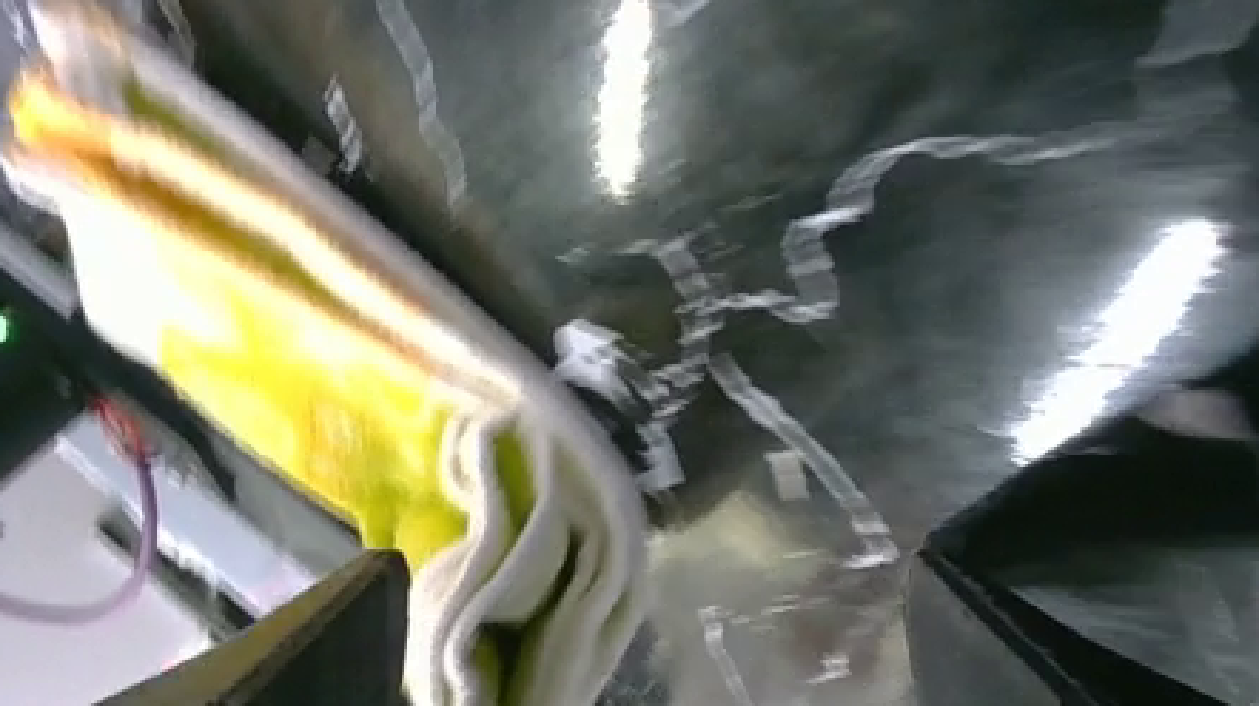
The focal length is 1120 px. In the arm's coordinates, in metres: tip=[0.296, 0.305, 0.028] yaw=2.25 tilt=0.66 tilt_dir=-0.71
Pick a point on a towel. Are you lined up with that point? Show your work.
Towel: pixel (280, 308)
Where the gripper would land if it went straight down: (751, 454)
Gap right in the image ≈ -0.083 m
Gap up in the image ≈ -0.011 m, ignoring height (the point only appears above the landing spot because of the viewpoint)
Image right, in the arm's axes = (cos(yaw), sin(yaw)) = (cos(2.25), sin(2.25)) = (-0.628, 0.778)
Image up, in the arm's axes = (-sin(yaw), cos(yaw)) = (-0.778, -0.628)
Move = gap right × image right + gap up × image up = -0.083 × (-0.628, 0.778) + (-0.011) × (-0.778, -0.628) = (0.061, -0.058) m
New position = tip + move = (0.296, 0.305) + (0.061, -0.058) = (0.357, 0.247) m
Length of the move = √(0.061² + (-0.058)²) = 0.084 m
Lined up (within 0.02 m)? 0.084 ≥ 0.02, so no
